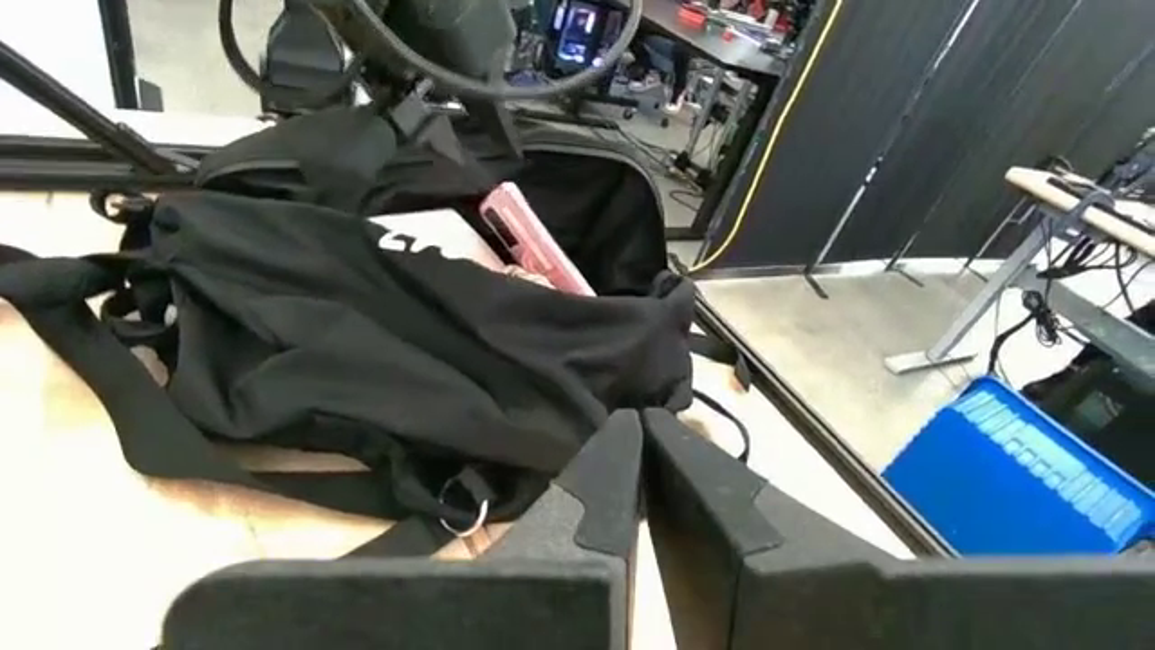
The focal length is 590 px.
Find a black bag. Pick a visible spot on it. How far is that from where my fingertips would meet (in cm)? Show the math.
Where the fingertips would meet: pixel (635, 429), depth ≈ 10.9 cm
Black bag: pixel (403, 360), depth ≈ 36.2 cm
Forward = object depth - fingertip depth = 36.2 - 10.9 = 25.3 cm
Right of the fingertips ≈ -12.0 cm
Down from the fingertips ≈ 0.0 cm
Distance = √(forward² + right² + down²) = √(25.3² + (-12.0)² + 0.0²) = 28.0 cm
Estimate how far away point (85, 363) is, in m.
0.38
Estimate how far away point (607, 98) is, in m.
4.07
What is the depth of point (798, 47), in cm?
212.1
